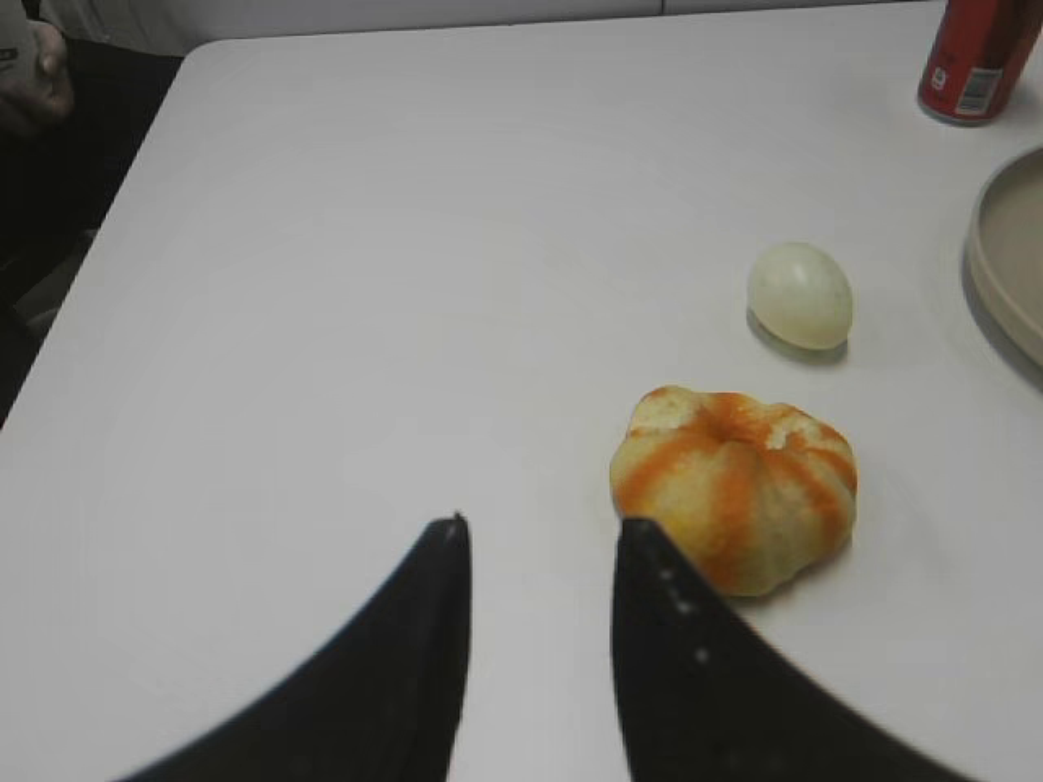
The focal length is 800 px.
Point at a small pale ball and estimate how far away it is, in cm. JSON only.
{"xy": [799, 294], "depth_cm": 37.1}
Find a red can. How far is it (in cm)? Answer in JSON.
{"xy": [976, 56], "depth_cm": 46.7}
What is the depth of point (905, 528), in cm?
33.4
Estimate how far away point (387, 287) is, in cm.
44.7
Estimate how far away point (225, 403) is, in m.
0.41
